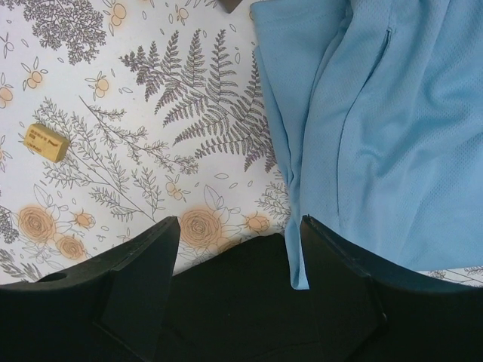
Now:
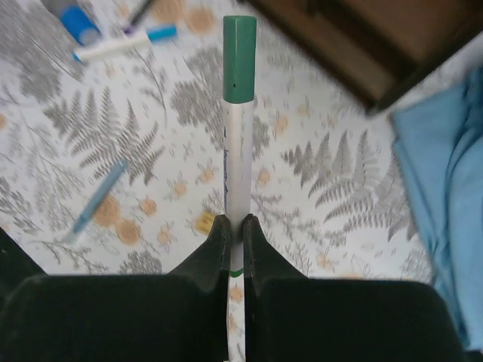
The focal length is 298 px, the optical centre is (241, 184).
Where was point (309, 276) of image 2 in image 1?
[158, 205]
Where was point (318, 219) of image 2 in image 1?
[167, 142]
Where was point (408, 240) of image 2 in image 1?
[266, 171]
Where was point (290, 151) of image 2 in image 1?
[132, 52]
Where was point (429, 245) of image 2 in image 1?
[286, 179]
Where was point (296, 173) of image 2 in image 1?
[139, 82]
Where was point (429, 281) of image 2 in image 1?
[284, 219]
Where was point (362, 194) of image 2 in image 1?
[217, 114]
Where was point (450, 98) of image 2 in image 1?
out of view
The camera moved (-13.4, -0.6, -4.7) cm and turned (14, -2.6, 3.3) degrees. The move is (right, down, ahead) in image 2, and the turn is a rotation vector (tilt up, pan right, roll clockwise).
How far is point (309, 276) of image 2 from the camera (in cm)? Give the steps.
In image 1: (158, 205)
Lens distortion: small
With the camera's turn undone = (158, 205) rotated by (-14, 2.6, -3.3) degrees = (172, 285)
Parallax in x = 172 - 309 = -137 px
Pixels from centre = 172 - 241 = -69 px
Depth = (focal length × move right - pixels from centre × move ahead) / parallax = (298 × (-13.4) - (-69) × (-4.7)) / (-137) = (-3993.2 - 324.3) / (-137) = -4317.5 / (-137) = 31.5 cm
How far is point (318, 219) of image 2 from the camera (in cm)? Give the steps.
In image 1: (167, 142)
Lens distortion: small
With the camera's turn undone = (167, 142) rotated by (-14, 2.6, -3.3) degrees = (181, 219)
Parallax in x = 181 - 318 = -137 px
Pixels from centre = 181 - 241 = -60 px
Depth = (focal length × move right - pixels from centre × move ahead) / parallax = (298 × (-13.4) - (-60) × (-4.7)) / (-137) = (-3993.2 - 282) / (-137) = -4275.2 / (-137) = 31.2 cm
